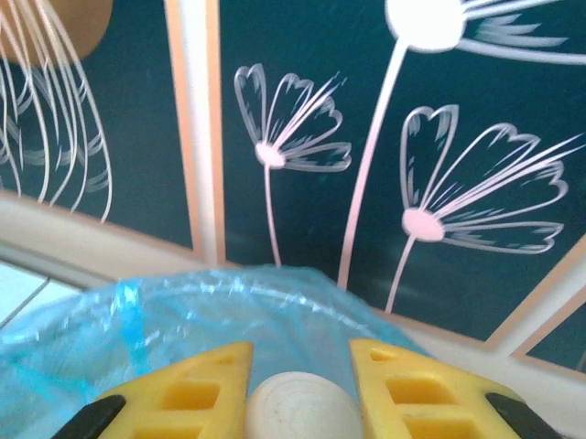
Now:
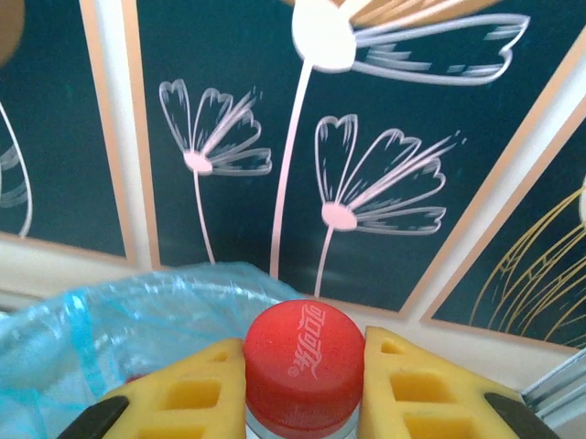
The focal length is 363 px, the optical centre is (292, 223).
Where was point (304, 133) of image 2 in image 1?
[391, 125]
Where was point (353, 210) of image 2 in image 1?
[441, 219]
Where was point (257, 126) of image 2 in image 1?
[338, 117]
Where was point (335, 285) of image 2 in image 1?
[411, 303]
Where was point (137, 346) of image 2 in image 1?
[189, 347]
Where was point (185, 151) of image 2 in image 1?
[258, 142]
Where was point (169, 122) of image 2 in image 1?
[243, 110]
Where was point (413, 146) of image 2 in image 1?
[527, 146]
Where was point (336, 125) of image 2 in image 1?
[429, 117]
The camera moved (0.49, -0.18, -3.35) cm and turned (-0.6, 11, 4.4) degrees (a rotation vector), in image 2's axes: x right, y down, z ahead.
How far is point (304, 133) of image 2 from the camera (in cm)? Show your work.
Match in image 1: (391, 125)
Lens distortion: small
With the camera's turn undone = (391, 125) rotated by (0.6, -11, -4.4) degrees = (312, 120)
Disparity in y = 120 − 133 = -13 px
Pixels from centre = 120 − 223 = -103 px
Depth = (focal length × move down − pixels from centre × move ahead) / disparity = (363 × (-0.18) − (-103) × (-3.35)) / (-13) = (-65.34 − 345.05) / (-13) = -410.39 / (-13) = 31.6 cm
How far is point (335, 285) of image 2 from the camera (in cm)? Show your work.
Match in image 1: (411, 303)
Lens distortion: small
With the camera's turn undone = (411, 303) rotated by (0.6, -11, -4.4) degrees = (343, 289)
Disparity in x = 343 − 335 = 8 px, too small to triangulate
Depth by eye ≈ 44.1 cm
